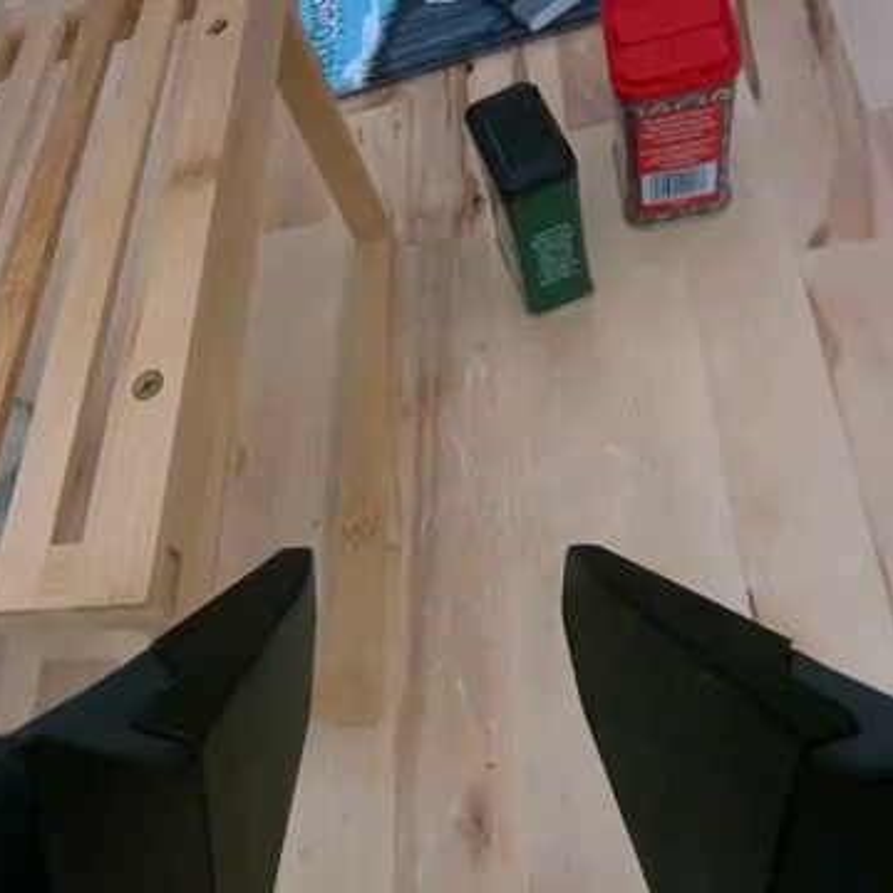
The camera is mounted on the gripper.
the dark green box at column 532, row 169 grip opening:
3.2 centimetres
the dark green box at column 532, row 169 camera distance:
31.7 centimetres
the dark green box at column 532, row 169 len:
10.1 centimetres
